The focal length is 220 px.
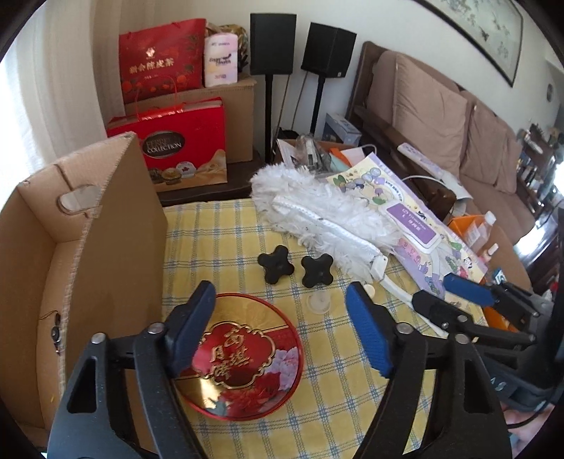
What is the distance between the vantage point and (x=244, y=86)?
0.499 metres

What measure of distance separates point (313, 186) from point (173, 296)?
0.673ft

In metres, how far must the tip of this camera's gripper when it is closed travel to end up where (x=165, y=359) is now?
0.084

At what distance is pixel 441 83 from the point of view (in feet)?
2.177

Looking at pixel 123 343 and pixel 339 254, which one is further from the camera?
pixel 339 254

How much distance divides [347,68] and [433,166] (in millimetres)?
526

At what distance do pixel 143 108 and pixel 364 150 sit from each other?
0.789m

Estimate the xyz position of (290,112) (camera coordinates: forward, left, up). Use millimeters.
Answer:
(915, -48, 533)

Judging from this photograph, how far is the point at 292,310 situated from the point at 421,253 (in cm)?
19.6

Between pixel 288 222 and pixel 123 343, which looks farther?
pixel 288 222

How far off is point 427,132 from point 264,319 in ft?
3.175

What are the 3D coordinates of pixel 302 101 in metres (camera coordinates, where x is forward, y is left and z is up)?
(0.878, -0.105, 0.576)

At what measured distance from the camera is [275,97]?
2.766 ft

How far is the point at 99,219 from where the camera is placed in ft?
0.350

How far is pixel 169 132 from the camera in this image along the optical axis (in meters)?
0.443

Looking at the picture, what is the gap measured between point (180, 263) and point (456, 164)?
123.2cm

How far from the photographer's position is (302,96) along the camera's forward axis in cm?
86.1

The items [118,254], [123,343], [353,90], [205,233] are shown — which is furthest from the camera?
[353,90]

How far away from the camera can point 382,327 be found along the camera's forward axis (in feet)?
0.243

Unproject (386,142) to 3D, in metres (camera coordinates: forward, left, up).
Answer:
(0.651, -0.371, 0.294)

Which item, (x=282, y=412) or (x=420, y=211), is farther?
(x=420, y=211)

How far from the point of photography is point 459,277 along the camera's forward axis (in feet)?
0.476

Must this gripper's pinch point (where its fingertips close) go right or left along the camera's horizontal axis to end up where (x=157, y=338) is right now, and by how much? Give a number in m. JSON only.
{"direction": "left", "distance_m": 0.045}

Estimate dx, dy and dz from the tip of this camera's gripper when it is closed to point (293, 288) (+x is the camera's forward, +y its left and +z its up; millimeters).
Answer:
(109, -15, -35)

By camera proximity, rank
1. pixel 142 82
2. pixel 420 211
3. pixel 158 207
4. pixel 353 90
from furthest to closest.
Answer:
pixel 353 90 > pixel 142 82 > pixel 420 211 > pixel 158 207

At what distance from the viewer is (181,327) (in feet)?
0.232

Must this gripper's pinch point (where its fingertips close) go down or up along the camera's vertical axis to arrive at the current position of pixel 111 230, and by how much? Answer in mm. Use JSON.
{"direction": "up", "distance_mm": 32}
